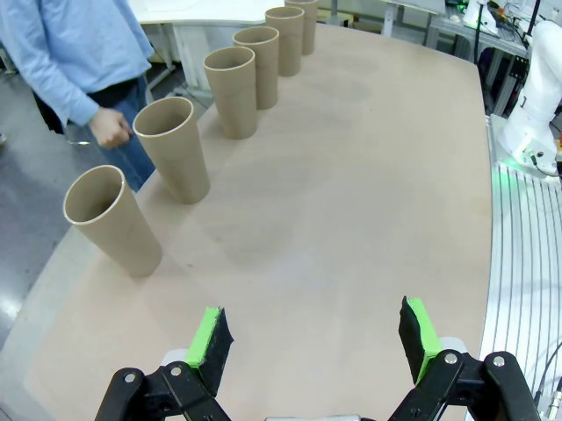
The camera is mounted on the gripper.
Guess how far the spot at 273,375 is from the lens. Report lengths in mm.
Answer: 358
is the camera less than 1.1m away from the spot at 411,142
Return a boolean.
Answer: true
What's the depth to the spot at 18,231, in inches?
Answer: 63.4
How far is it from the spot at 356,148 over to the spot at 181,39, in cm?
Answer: 215.0
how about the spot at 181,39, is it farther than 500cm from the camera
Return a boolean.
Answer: false
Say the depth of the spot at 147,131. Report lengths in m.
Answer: 0.428
